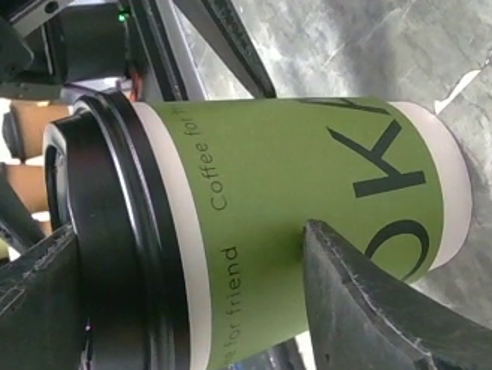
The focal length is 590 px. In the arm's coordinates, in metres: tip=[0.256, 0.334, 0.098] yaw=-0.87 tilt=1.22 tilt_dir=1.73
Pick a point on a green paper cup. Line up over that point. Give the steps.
Green paper cup: pixel (187, 199)
Where the gripper would land: (390, 193)
Gap right in the image ≈ 0.005 m, after correcting for the viewing angle (in raw pixels, the point is left of the landing spot)
Gap up in the image ≈ 0.012 m
Image right, in the arm's axes = (cos(yaw), sin(yaw)) = (cos(-0.87), sin(-0.87)) = (0.645, -0.764)
Image up, in the arm's axes = (-sin(yaw), cos(yaw)) = (0.764, 0.645)
Move = gap right × image right + gap up × image up = 0.005 × (0.645, -0.764) + 0.012 × (0.764, 0.645) = (0.012, 0.004) m
Goal = tip + move = (0.256, 0.334) + (0.012, 0.004) = (0.268, 0.338) m
Length of the move = √(0.012² + 0.004²) = 0.013 m
Lined up already (within 0.02 m)? 0.013 < 0.02, so yes
